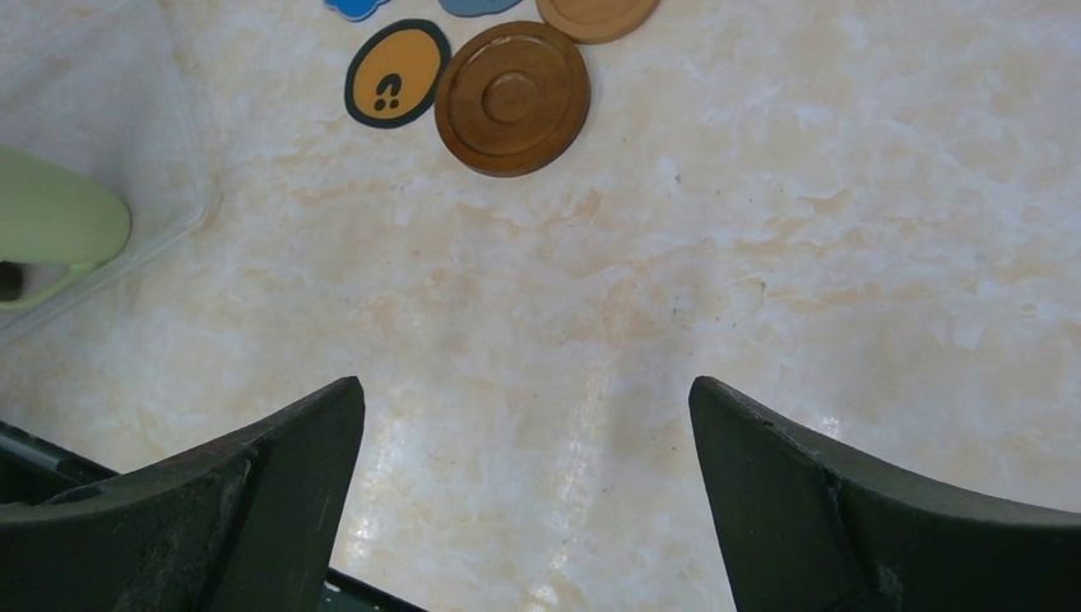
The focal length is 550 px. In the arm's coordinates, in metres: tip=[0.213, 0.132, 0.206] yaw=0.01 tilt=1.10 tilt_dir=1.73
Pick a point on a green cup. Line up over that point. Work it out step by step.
Green cup: pixel (65, 219)
Spot straight below the gripper: (619, 407)
Error right in the image: about -0.405 m
Error up in the image: about 0.138 m
Image right, in the arm's axes = (cos(yaw), sin(yaw)) = (cos(0.01), sin(0.01)) = (1.000, 0.010)
Image up, in the arm's axes = (-sin(yaw), cos(yaw)) = (-0.010, 1.000)
Move = error right * image right + error up * image up = -0.405 * (1.000, 0.010) + 0.138 * (-0.010, 1.000) = (-0.406, 0.134) m
New position = tip + move = (0.213, 0.132) + (-0.406, 0.134) = (-0.193, 0.266) m
Length of the move = sqrt((-0.406)^2 + 0.134^2) = 0.428 m
Lined up to begin with (within 0.02 m)? 0.428 >= 0.02, so no
